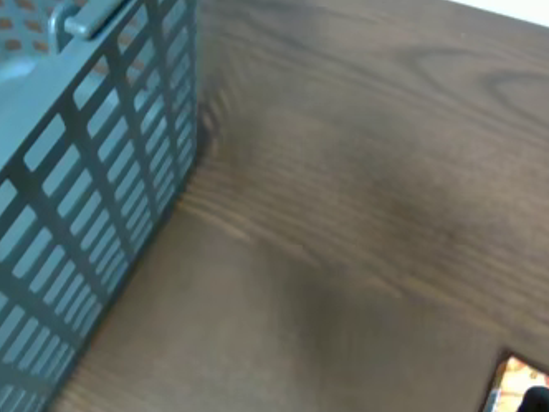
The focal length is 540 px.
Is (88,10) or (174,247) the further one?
(174,247)

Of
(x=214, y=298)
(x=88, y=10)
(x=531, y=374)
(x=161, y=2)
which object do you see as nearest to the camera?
(x=88, y=10)

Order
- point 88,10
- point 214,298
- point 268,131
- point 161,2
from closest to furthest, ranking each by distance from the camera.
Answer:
point 88,10 → point 161,2 → point 214,298 → point 268,131

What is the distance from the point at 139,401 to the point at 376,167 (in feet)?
0.930

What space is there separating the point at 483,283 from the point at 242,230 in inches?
8.06

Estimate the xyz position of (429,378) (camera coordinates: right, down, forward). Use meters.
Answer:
(0.117, 0.131, 0.409)

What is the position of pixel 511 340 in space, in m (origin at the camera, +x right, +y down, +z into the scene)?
(0.186, 0.105, 0.424)

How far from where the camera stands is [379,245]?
1.508 feet

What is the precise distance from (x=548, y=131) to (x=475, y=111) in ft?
0.226

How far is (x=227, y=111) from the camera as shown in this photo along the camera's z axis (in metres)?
0.523

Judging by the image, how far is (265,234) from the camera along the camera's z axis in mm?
463

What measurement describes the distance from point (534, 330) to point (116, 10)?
387 mm

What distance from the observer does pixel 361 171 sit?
0.494m

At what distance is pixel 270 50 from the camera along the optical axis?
561mm

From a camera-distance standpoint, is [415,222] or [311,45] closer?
[415,222]

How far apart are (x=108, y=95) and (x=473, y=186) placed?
13.73 inches

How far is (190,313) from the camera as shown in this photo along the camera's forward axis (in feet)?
1.407

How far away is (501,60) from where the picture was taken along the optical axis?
55.9 cm

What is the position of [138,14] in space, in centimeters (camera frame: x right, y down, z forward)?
(-6.4, -8.9, 25.0)

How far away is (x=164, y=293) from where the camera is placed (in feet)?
1.430

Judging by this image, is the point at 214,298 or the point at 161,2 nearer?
the point at 161,2

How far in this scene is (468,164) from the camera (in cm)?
49.9

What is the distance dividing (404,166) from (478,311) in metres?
0.144
